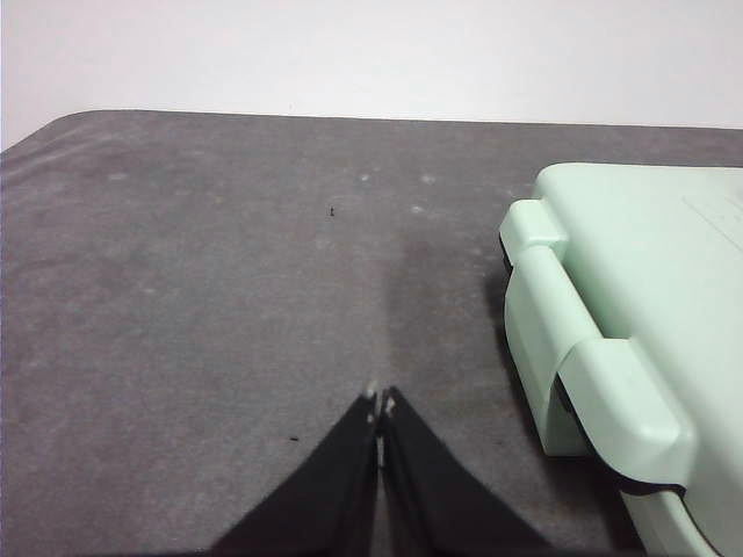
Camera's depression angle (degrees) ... 34
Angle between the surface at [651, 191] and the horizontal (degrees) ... 1
